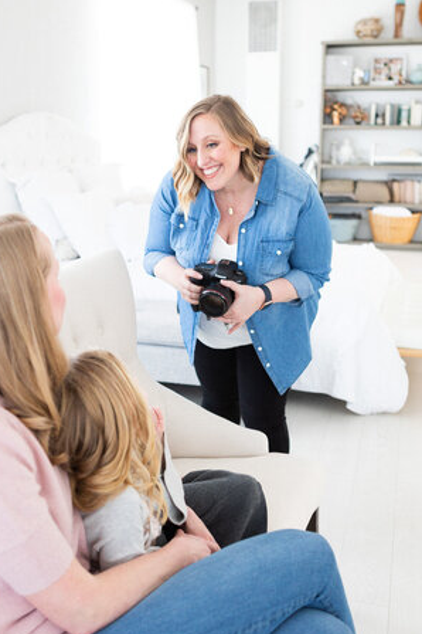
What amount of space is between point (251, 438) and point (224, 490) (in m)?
0.43

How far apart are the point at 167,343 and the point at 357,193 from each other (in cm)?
430

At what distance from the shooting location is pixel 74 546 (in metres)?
1.07

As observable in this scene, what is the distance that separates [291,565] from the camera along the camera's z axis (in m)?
1.11

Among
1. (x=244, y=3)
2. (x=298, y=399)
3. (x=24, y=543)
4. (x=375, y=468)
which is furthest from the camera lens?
(x=244, y=3)

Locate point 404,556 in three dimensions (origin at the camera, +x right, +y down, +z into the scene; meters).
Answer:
(0.55, 0.68, 2.19)

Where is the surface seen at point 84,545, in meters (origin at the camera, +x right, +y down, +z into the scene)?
(-0.18, 0.33, 1.11)

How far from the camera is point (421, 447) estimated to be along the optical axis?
2926mm

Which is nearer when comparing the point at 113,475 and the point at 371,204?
the point at 113,475

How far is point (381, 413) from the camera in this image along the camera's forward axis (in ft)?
10.6

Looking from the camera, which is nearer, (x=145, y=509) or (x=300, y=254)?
(x=145, y=509)

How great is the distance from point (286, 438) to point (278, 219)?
2.09 ft

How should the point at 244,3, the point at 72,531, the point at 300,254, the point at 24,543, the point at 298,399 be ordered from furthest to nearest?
the point at 244,3
the point at 298,399
the point at 300,254
the point at 72,531
the point at 24,543

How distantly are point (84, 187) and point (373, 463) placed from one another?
2.06m

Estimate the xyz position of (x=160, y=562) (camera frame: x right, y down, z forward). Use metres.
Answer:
(-0.07, 0.36, 1.12)

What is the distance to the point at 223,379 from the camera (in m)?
2.09

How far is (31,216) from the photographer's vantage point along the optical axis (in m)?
3.44

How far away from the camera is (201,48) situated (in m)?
6.70

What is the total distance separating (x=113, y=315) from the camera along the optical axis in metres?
1.95

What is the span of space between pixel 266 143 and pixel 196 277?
1.24ft

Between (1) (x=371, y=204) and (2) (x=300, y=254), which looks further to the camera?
(1) (x=371, y=204)

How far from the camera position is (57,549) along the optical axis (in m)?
0.94

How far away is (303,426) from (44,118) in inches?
79.7
